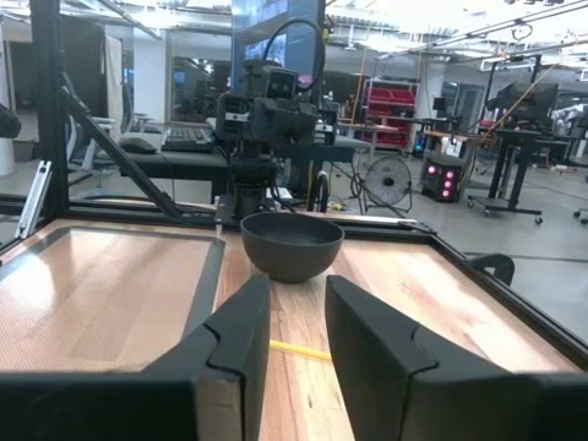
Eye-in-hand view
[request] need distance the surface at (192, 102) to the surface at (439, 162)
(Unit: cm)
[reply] 296.4 cm.
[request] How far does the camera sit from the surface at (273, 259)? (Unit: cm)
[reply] 53.2 cm.
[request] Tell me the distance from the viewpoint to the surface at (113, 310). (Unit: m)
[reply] 0.447 m.
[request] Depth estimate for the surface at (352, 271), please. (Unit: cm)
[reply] 64.0 cm.
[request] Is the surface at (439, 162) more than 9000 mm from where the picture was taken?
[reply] Nope.
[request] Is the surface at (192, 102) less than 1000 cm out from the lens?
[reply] Yep.
